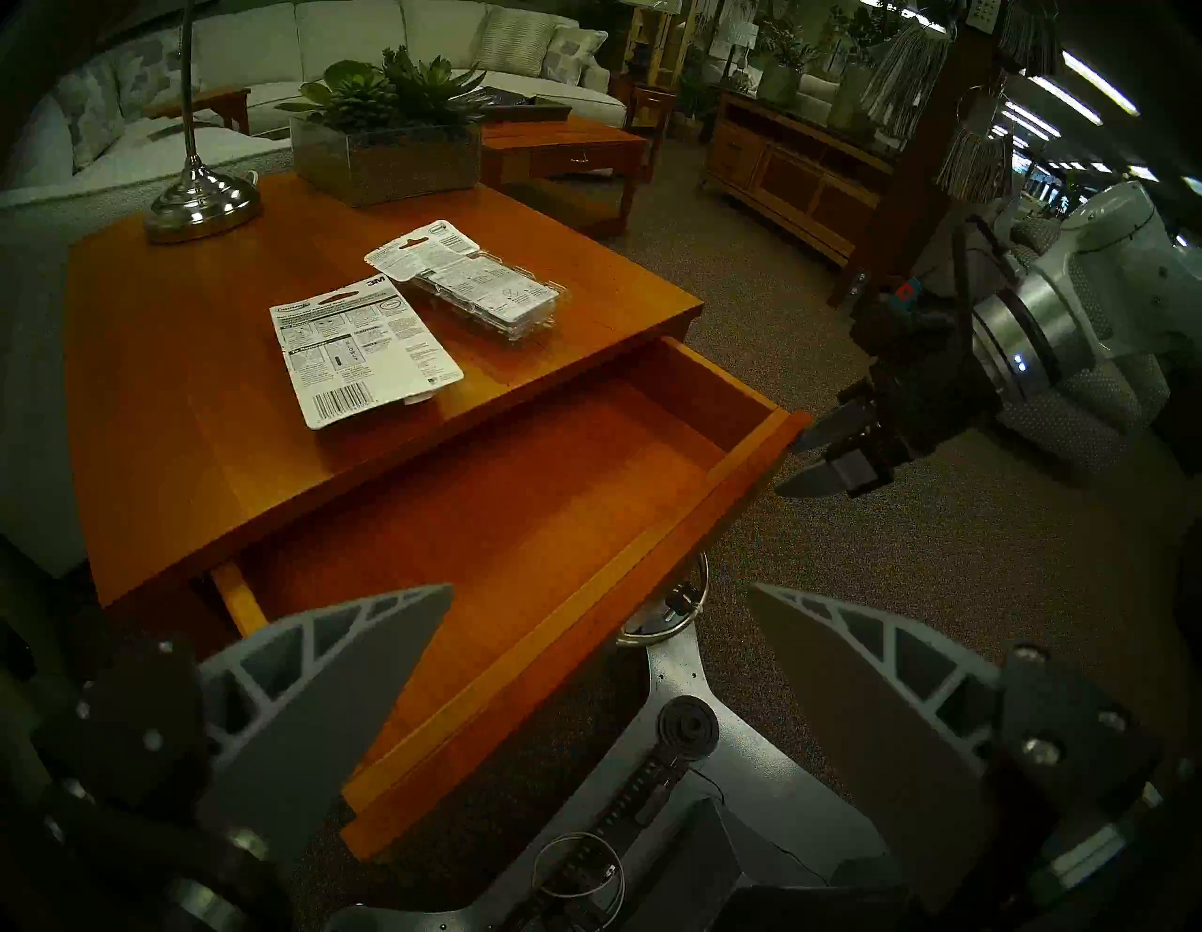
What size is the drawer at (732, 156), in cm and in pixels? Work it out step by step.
Actual span ≈ 35.0 cm
Edges: (724, 180), (742, 129)
Apparent span = √((742 − 724)² + (180 − 129)²) = 54 px
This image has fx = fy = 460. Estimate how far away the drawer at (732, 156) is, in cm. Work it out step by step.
Depth = focal length × actual span / apparent span = 460 × 35.0 / 54 = 298.1 cm
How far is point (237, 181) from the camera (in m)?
0.451
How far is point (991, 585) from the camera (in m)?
1.131
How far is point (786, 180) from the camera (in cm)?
256.2
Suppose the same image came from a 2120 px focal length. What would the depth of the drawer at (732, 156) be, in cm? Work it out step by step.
Depth = focal length × actual span / apparent span = 2120 × 35.0 / 54 = 1374.1 cm
